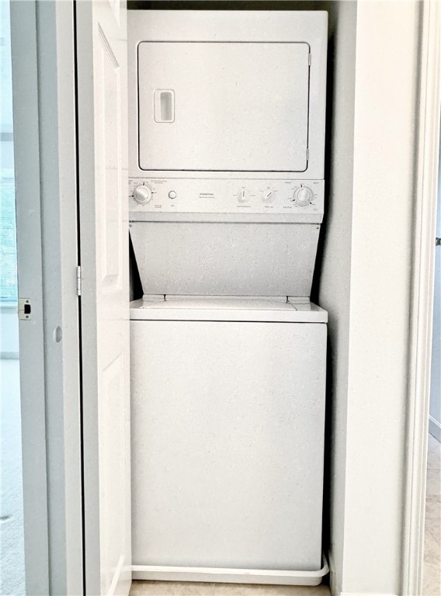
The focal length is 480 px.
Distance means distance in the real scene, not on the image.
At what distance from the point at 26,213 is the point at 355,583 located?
151 cm

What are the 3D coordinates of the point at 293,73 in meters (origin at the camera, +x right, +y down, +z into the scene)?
(0.26, -0.81, 1.73)

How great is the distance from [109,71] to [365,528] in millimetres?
1597

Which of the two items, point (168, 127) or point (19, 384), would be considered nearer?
point (19, 384)

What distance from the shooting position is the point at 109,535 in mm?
1339

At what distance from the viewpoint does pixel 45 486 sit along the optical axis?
1044mm

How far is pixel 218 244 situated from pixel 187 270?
0.17 m

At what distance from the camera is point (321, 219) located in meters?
1.80

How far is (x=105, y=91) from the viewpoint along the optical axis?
127 cm

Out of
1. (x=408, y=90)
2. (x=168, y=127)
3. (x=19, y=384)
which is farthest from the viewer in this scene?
(x=168, y=127)

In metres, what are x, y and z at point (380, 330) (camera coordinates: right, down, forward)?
(0.51, 0.11, 1.54)

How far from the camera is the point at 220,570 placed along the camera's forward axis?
171cm

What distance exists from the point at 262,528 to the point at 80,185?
1324mm

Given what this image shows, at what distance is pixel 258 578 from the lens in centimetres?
171

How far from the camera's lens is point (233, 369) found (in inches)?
66.3

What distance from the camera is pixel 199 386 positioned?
66.5 inches

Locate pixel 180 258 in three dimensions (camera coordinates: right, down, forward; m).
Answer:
(-0.16, -0.16, 1.91)

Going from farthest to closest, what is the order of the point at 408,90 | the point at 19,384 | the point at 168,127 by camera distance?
1. the point at 168,127
2. the point at 408,90
3. the point at 19,384

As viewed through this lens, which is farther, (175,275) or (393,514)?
(175,275)

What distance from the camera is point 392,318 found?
5.04 feet

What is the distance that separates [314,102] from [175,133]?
518 mm

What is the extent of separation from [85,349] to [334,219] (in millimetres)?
1045

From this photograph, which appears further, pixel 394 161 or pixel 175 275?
pixel 175 275
